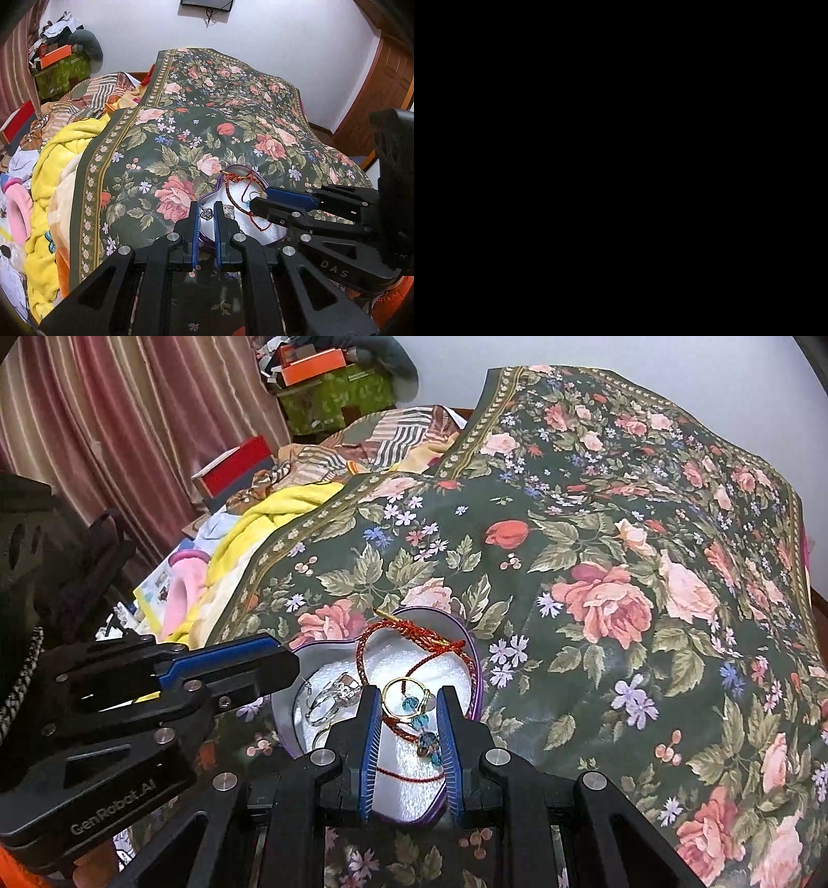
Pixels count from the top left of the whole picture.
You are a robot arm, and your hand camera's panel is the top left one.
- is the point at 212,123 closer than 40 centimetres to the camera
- yes
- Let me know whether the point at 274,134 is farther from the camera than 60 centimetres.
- no
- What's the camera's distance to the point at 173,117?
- about 24.7 centimetres
